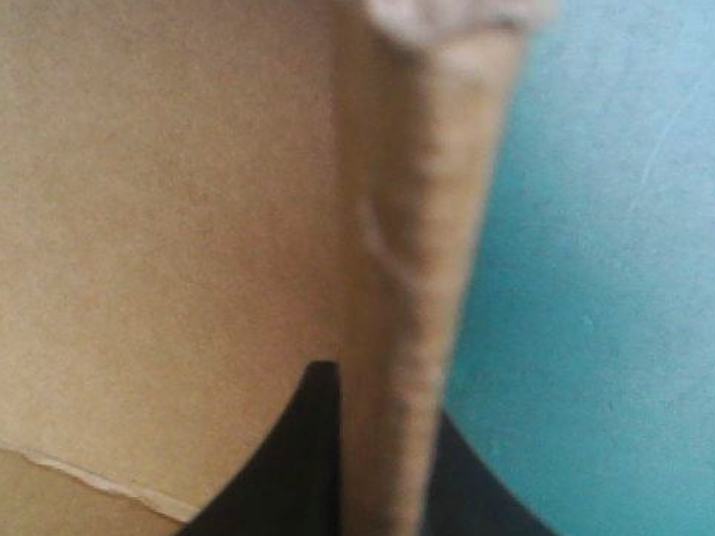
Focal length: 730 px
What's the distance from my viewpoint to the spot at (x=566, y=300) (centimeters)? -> 19.2 centimeters
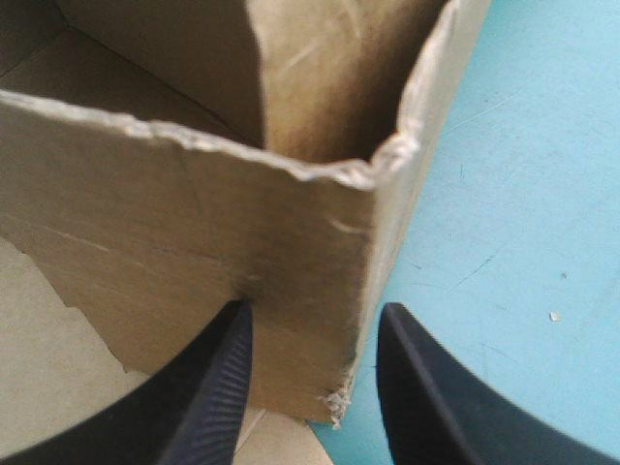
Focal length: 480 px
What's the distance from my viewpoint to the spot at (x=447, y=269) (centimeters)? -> 25.2 centimeters
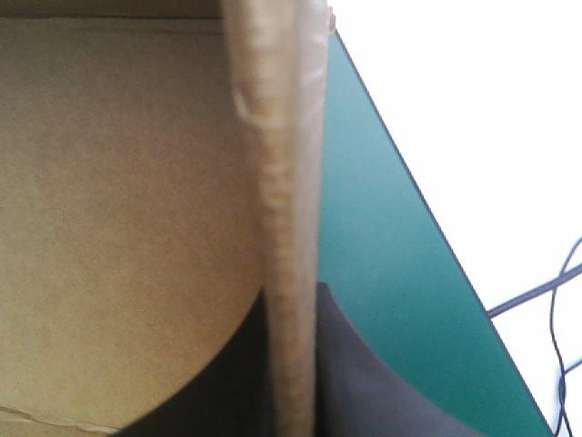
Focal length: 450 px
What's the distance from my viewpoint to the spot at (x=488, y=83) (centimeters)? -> 28.2 centimeters
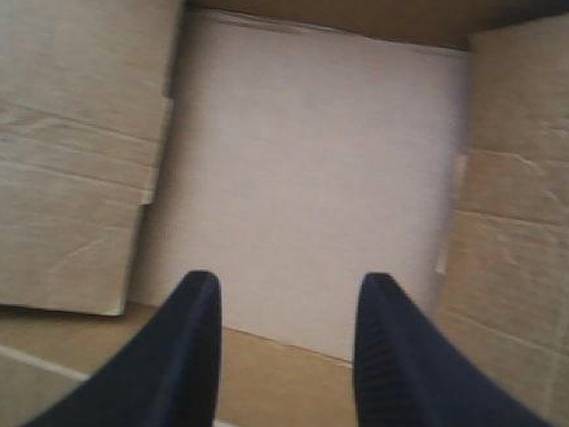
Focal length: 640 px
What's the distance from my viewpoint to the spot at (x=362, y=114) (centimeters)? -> 34.1 centimeters
